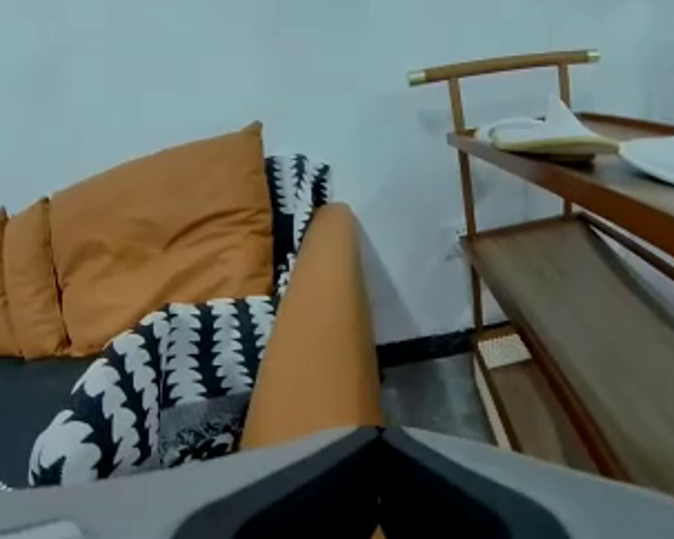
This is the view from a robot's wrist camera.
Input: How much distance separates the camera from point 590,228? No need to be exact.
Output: approx. 579 millimetres
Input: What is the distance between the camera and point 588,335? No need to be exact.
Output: approx. 354 millimetres
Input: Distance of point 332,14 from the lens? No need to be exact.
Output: approx. 570 millimetres
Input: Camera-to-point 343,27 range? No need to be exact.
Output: approx. 581 millimetres
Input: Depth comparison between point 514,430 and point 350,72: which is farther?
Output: point 350,72
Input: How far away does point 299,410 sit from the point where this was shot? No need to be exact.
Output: approx. 234 millimetres
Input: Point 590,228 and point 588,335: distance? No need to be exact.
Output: approx. 349 millimetres
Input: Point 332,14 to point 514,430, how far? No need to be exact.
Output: approx. 869 millimetres
